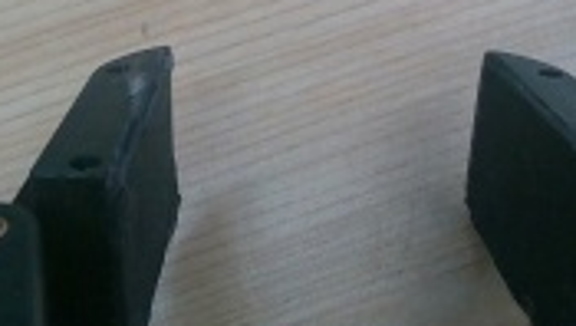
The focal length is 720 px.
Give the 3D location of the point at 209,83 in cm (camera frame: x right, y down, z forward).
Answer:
(-1.4, -1.4, 12.8)

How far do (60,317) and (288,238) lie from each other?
0.046 meters

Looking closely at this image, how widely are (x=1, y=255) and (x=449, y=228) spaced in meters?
0.070

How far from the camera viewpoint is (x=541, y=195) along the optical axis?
0.082m

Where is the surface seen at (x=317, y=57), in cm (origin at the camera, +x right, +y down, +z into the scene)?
(0.5, -1.9, 12.8)

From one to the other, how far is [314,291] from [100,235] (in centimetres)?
4.6

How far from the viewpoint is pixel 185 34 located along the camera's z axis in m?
0.133

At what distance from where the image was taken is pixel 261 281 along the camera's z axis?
0.366 feet

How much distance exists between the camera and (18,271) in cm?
6.3

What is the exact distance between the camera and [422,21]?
0.129m

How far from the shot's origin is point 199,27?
0.438 feet

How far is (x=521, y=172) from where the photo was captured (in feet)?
0.283

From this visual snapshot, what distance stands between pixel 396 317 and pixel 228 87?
0.049 meters

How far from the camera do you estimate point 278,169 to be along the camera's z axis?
0.119 meters

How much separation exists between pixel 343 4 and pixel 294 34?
0.037 ft

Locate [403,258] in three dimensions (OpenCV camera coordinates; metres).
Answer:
(0.017, 0.014, 0.111)

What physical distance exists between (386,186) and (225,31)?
43 mm

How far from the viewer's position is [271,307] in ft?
0.360
